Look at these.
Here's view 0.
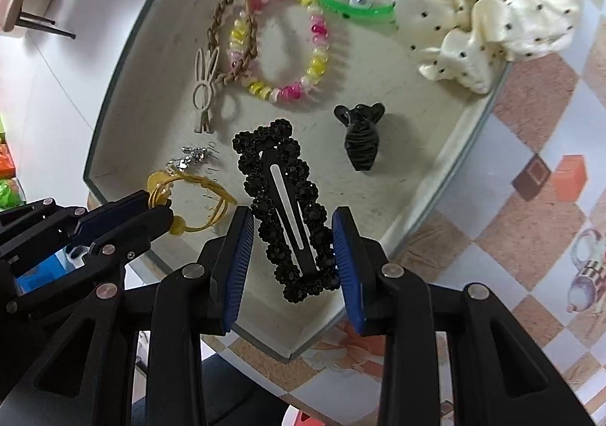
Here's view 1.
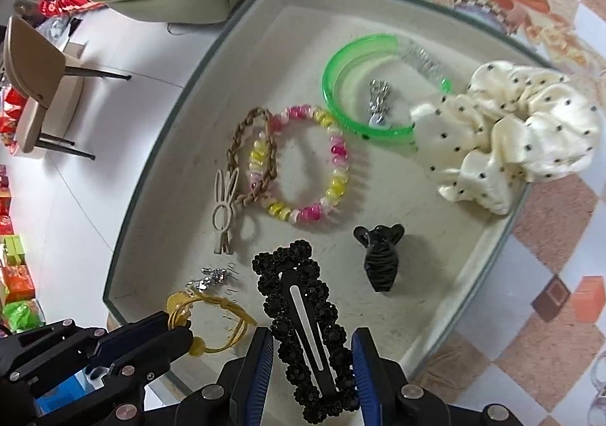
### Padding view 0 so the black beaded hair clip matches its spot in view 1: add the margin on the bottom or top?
Top.

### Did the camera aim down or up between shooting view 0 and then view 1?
Up.

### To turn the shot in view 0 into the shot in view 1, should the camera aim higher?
Yes.

